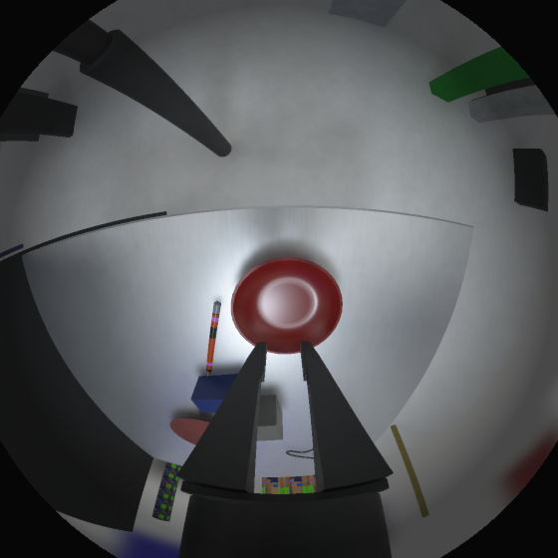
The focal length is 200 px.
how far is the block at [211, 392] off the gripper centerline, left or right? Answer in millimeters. I'd say 99 millimetres left.
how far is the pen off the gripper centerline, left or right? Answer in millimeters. I'd say 87 millimetres left.
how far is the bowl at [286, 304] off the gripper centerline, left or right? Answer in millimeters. I'd say 4 millimetres right.
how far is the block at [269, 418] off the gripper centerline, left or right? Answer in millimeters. I'd say 18 millimetres left.
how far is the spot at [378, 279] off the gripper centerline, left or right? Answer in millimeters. I'd say 114 millimetres right.
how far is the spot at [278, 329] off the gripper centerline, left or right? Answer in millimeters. I'd say 5 millimetres left.
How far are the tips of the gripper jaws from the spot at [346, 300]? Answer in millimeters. roughly 115 millimetres
